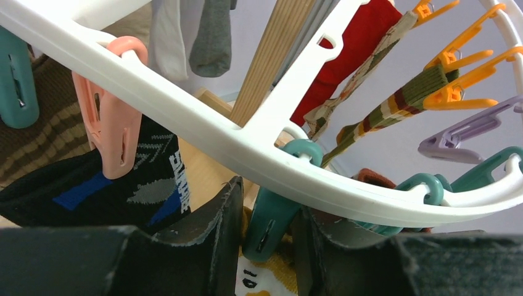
**pick one, left or right: which side of the orange clip at pixel x=440, y=103 is the teal clip at pixel x=275, y=209 on in the picture?
[A] right
[B] left**
[B] left

**To end up at the teal clip at pixel x=275, y=209, does the orange clip at pixel x=440, y=103 have to move farther from the camera or closer to it?
[A] closer
[B] farther**
[A] closer

**In the image, does the teal clip at pixel x=275, y=209 appear up or down from the orange clip at pixel x=440, y=103?
[A] down
[B] up**
[A] down

